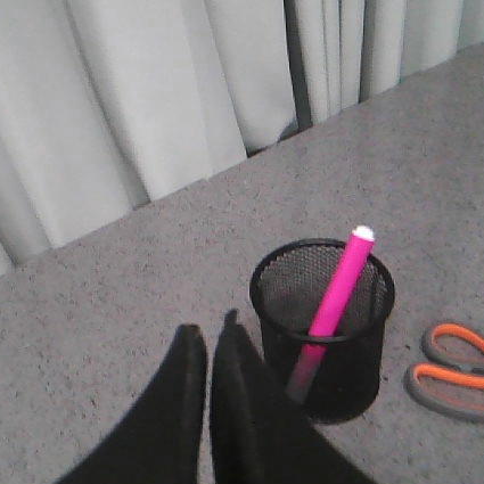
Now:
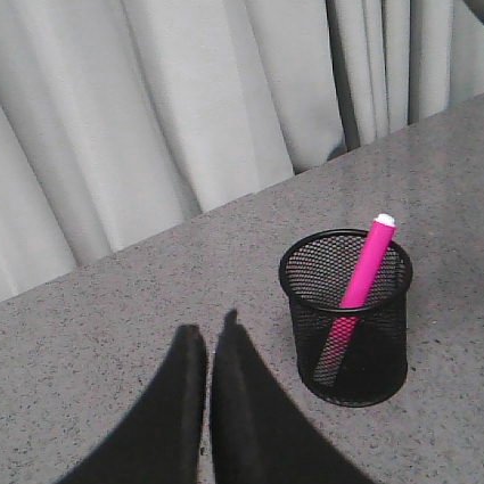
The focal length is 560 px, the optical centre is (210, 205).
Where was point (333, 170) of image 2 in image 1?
[287, 152]
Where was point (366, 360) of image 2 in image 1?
[342, 380]
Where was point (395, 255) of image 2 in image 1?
[373, 269]
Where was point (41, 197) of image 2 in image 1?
out of view
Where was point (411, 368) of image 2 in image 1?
[383, 378]
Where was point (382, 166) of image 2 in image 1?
[338, 149]
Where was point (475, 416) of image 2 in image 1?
[451, 430]
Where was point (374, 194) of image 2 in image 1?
[331, 180]
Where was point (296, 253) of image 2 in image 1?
[266, 264]
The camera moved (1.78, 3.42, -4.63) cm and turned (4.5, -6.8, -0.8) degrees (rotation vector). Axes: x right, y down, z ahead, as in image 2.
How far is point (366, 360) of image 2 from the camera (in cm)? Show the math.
Match in image 1: (342, 380)
Lens distortion: small
Corrected for the turn = (342, 380) rotated by (-4.5, 6.8, 0.8) degrees = (417, 440)
Parallax in y = 440 − 360 = 80 px
Pixels from centre = 440 − 205 = 235 px
Depth = (focal length × move down − pixels from centre × move ahead) / parallax = (560 × 3.42 − 235 × (-4.63)) / 80 = (1915.2 − (-1088.05)) / 80 = 3003.25 / 80 = 37.5 cm
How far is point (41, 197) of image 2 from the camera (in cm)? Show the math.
Match in image 1: out of view, so can't triangulate
Depth by eye ≈ 55.0 cm
